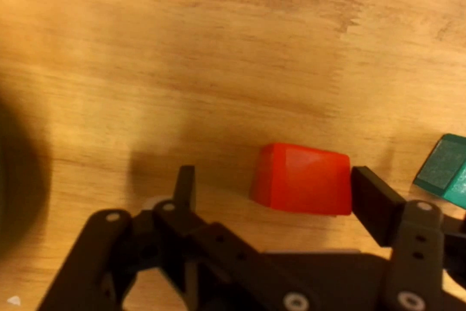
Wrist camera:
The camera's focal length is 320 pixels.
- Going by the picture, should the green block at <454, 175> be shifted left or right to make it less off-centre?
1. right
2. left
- 2.
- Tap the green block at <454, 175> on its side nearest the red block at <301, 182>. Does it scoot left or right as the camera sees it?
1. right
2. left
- 1.
